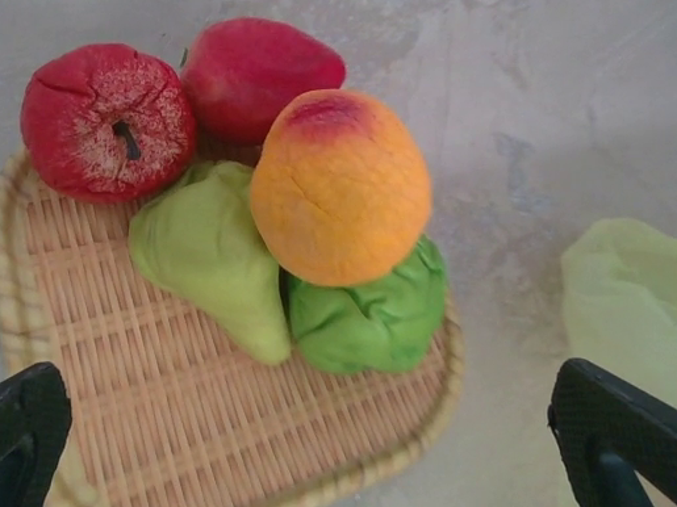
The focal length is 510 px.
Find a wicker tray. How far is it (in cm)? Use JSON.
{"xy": [192, 435], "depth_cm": 21.4}
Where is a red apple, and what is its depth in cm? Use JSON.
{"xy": [107, 117], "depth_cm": 18.4}
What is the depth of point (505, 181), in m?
0.326
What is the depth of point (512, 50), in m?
0.368
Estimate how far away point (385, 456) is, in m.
0.224
